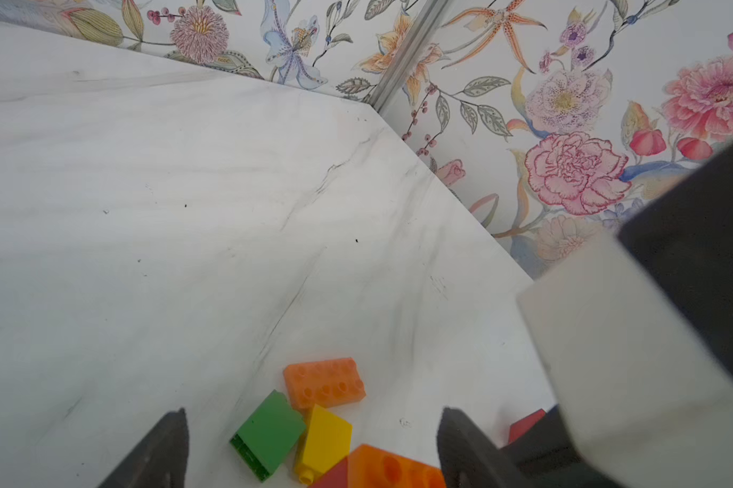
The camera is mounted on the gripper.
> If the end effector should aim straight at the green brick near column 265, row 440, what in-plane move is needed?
That's 3.1cm left and 11.9cm down.
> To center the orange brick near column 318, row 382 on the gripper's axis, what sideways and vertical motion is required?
Move the gripper 0.2cm right and 13.1cm down.
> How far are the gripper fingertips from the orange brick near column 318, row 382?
About 18.5cm from the orange brick near column 318, row 382.
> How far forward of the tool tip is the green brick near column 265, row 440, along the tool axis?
The green brick near column 265, row 440: 7.9cm.
